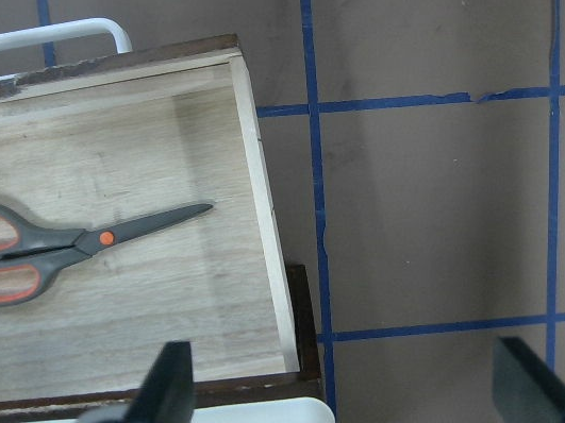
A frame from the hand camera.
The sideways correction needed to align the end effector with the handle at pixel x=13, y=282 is twenty-three centimetres left.
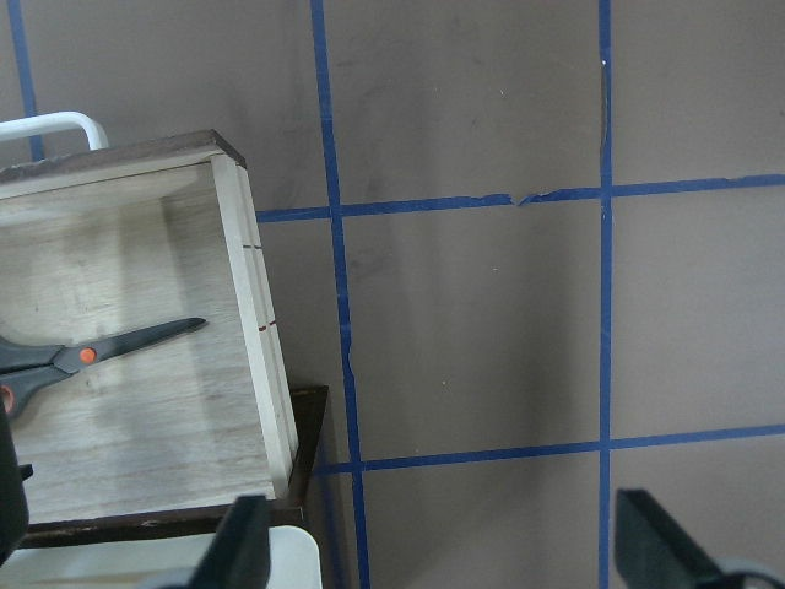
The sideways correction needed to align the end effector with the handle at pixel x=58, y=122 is twenty-two centimetres left.
